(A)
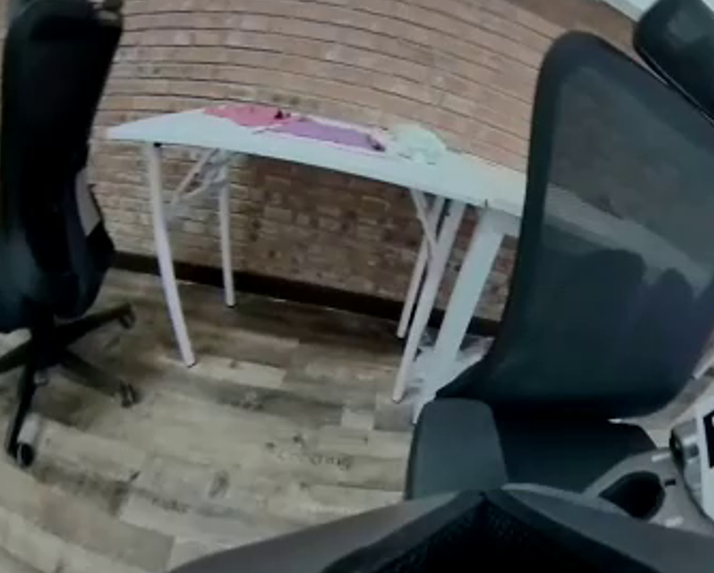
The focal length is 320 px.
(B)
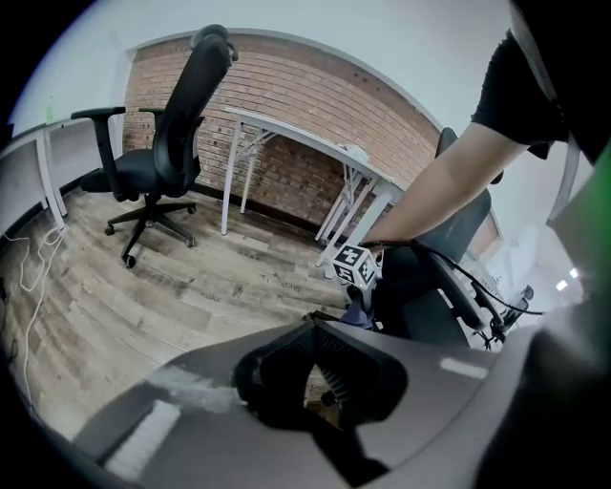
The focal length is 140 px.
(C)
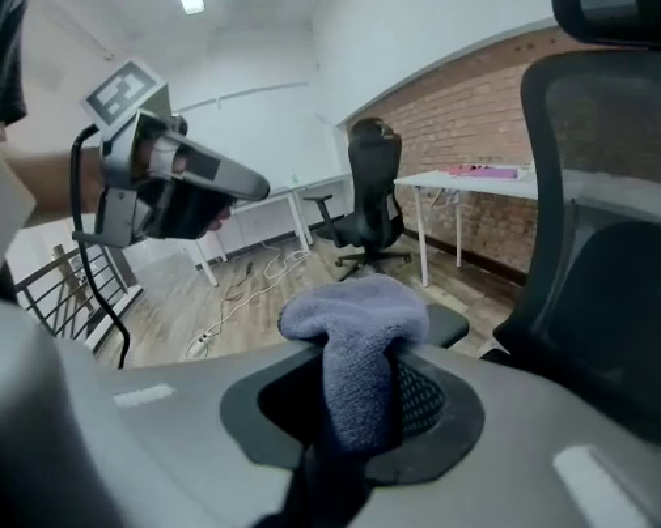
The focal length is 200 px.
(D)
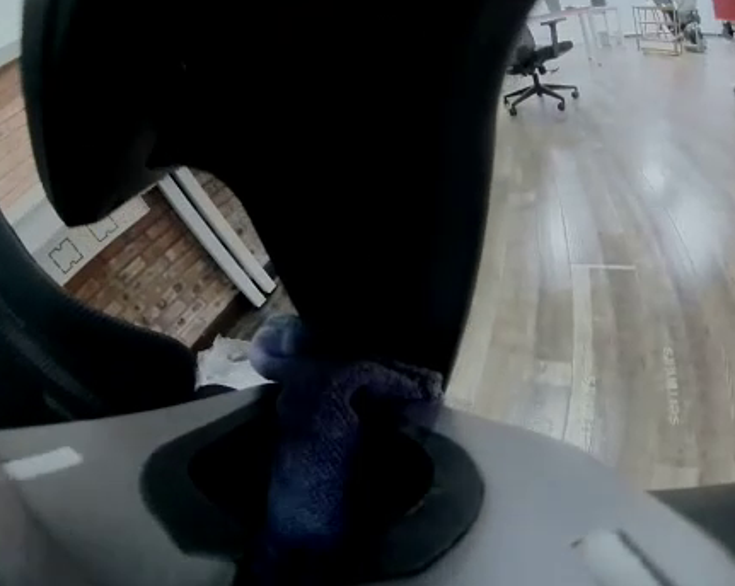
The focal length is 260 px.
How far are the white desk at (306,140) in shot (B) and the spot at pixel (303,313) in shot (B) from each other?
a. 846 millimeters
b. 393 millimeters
a
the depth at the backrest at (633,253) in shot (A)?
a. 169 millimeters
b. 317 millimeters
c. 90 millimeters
b
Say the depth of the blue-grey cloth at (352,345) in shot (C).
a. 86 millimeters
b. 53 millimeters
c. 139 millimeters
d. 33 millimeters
a
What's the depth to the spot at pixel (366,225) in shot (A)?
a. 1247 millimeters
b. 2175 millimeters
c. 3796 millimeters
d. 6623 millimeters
a
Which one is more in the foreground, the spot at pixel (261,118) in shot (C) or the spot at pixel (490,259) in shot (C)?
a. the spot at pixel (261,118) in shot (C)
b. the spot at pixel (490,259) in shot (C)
b
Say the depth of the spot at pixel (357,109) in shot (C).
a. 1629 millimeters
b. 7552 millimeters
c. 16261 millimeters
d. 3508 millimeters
a
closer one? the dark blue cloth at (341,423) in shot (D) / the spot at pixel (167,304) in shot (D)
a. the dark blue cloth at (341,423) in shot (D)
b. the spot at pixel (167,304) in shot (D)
a
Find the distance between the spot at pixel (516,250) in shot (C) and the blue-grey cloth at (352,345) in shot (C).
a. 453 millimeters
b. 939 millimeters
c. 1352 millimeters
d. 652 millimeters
c
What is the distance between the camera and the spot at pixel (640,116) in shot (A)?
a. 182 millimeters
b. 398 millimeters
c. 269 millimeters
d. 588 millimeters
c
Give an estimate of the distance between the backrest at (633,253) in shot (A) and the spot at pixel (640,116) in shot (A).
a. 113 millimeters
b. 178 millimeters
b
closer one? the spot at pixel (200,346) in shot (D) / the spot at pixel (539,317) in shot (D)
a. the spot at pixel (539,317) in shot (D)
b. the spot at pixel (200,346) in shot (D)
a
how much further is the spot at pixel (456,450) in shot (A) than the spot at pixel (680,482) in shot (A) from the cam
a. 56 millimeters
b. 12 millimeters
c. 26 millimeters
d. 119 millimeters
d
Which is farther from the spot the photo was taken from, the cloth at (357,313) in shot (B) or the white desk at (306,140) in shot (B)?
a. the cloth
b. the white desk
b
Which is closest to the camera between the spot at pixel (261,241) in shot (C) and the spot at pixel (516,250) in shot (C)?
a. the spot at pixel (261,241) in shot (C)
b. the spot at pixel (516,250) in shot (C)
b
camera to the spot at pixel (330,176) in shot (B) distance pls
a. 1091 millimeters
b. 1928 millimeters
a
